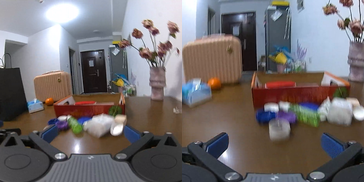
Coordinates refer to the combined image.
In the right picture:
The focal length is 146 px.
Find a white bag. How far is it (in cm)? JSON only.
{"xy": [338, 114], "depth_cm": 33.6}
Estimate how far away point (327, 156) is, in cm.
24.3
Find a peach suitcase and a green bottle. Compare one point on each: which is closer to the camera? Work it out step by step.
Peach suitcase: pixel (212, 61), depth ≈ 62.8 cm
Green bottle: pixel (305, 114), depth ≈ 34.9 cm
Depths: 34.9 < 62.8
Closer: green bottle
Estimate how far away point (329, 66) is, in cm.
154.8
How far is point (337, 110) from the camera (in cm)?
34.0
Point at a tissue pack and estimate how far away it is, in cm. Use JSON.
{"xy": [195, 92], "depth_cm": 46.3}
